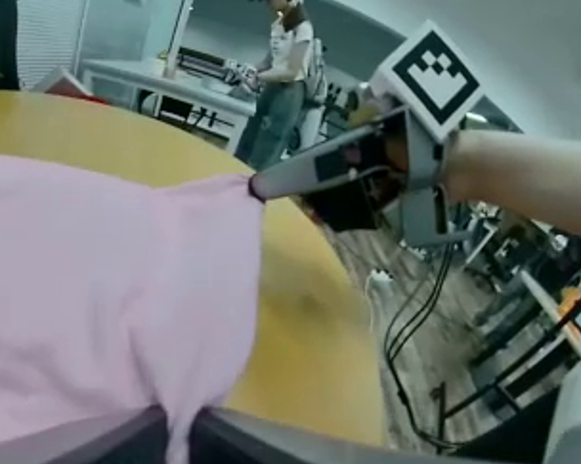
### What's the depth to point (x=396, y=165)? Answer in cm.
about 22.9 cm

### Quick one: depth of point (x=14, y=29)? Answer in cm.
about 44.0 cm

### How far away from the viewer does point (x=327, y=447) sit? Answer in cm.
about 7.0 cm

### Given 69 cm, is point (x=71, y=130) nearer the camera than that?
yes

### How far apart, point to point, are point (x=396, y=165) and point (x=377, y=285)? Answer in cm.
about 226.6 cm

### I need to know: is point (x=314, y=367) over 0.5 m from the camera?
no

